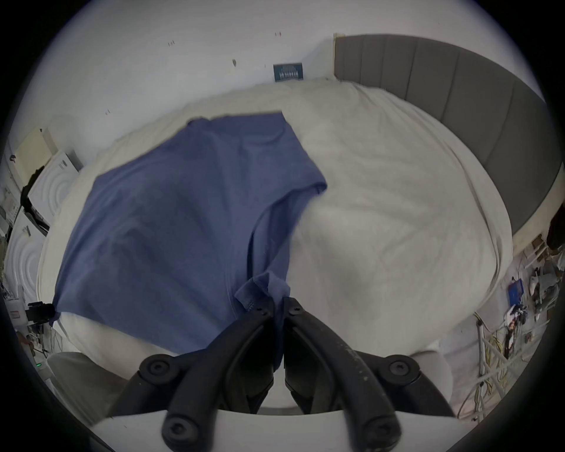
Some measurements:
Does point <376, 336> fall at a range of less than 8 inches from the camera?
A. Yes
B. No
A.
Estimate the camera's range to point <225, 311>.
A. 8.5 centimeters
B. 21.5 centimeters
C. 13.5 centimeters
C.
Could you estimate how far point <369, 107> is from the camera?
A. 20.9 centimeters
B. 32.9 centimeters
B.
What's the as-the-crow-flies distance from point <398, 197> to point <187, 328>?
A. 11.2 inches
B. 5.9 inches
A.
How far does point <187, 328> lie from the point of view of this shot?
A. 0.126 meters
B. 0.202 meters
A.
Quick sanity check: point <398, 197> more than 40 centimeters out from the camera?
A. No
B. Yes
A.
